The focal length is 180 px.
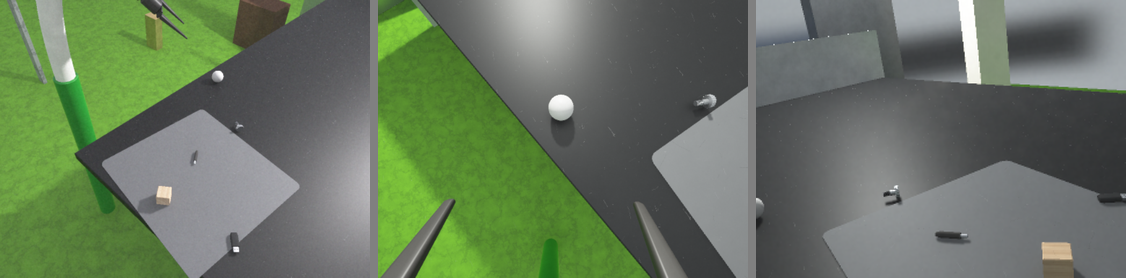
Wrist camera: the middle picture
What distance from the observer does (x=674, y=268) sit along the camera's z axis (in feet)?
0.26

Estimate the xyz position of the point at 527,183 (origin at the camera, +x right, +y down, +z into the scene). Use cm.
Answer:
(-23.2, 29.4, 118.5)

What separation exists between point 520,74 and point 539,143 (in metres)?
0.14

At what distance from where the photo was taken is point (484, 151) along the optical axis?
1211mm

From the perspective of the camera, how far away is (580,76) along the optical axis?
13.46 inches

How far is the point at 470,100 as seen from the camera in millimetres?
1273

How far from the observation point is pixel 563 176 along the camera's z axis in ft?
3.94

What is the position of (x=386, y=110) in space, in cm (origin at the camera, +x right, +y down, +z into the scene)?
(-122.0, -19.7, 123.5)

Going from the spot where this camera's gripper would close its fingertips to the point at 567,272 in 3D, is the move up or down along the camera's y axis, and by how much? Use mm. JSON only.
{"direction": "down", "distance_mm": 779}

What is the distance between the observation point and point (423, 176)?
116.6 centimetres

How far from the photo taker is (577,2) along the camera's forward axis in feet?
1.22

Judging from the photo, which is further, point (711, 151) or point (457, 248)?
point (457, 248)

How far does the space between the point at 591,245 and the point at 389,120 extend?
158.4 centimetres

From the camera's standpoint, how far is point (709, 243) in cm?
29.6

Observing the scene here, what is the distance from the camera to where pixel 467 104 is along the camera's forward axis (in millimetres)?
1266

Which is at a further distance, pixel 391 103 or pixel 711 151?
pixel 391 103

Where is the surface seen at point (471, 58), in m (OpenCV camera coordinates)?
(-0.173, -0.151, 0.339)

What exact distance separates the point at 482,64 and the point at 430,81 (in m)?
1.27

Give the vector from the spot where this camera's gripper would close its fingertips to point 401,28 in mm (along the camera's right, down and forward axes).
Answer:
(-1211, -873, 1244)

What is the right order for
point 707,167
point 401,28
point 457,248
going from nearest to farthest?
point 707,167 → point 457,248 → point 401,28

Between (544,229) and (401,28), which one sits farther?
(401,28)

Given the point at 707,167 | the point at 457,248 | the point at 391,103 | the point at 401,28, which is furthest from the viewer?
the point at 401,28

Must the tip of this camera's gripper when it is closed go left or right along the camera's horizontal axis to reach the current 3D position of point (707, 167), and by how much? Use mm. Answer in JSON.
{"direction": "right", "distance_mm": 269}

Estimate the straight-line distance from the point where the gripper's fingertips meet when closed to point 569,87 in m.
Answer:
0.27

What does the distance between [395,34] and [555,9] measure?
5.450 feet

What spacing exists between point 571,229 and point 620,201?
0.97 meters

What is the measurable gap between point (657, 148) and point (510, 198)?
1.05 metres
